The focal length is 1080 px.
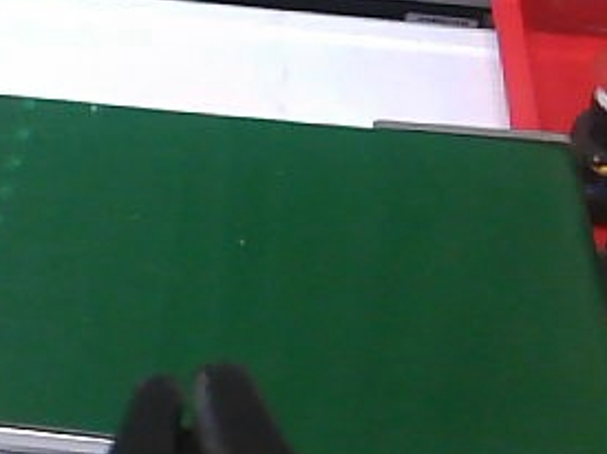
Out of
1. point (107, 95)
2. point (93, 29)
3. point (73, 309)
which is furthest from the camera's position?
point (93, 29)

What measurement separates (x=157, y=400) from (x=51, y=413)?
225mm

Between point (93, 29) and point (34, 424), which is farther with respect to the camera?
point (93, 29)

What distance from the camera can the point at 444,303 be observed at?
0.365m

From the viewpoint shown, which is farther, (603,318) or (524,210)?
(524,210)

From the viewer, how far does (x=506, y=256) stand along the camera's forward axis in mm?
382

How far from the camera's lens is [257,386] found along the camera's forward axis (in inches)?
13.12

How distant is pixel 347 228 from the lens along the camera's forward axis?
1.256 feet

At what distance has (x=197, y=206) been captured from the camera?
0.383 m

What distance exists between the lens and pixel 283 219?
0.383 metres

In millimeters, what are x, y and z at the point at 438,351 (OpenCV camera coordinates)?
(41, 39, 350)

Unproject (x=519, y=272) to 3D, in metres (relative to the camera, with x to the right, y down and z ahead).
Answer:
(0.072, 0.015, 0.377)

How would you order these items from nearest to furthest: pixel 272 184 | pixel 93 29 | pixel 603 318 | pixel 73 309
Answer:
1. pixel 73 309
2. pixel 603 318
3. pixel 272 184
4. pixel 93 29

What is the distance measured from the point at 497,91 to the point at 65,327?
0.966ft

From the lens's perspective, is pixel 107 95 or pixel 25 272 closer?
pixel 25 272

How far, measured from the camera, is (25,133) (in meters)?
0.399

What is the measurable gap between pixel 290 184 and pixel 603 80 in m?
0.140

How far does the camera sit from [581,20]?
58.4 centimetres

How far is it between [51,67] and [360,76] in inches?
6.21

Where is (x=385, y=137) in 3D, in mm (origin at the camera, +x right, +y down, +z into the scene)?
(31, -34, 417)

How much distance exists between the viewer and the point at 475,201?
0.398 metres

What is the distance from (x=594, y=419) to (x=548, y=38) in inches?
11.63

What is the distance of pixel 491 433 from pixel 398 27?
0.307 meters
